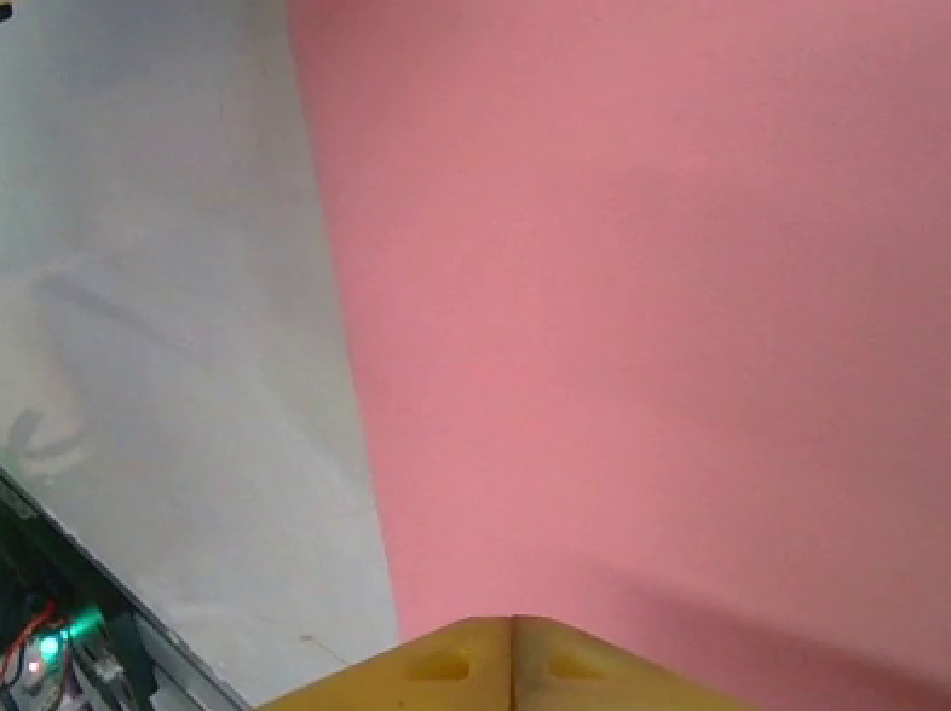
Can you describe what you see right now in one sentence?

I see a plain pink sheet-like surface covering most of the view beside a smudged whitish-grey surface, with yellow gripper fingers at the bottom and some lit electronics in the lower-left corner.

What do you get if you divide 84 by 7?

84 divided by 7 is 12.

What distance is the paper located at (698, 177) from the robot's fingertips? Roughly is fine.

Looks like 0.05 m.

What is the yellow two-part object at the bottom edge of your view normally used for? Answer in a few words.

Gripping and picking up objects

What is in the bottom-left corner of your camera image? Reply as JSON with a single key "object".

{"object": "electronics with wires and a glowing green light"}

